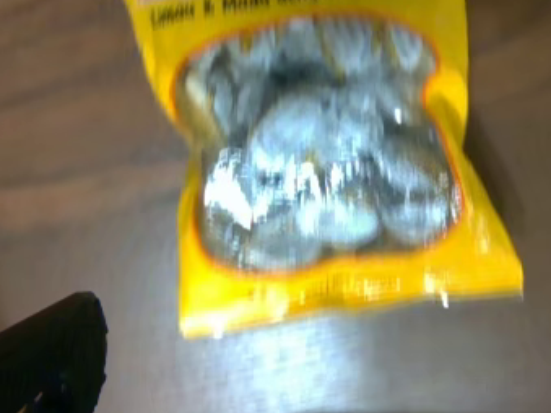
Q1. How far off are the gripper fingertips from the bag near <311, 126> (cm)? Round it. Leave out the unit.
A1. 7

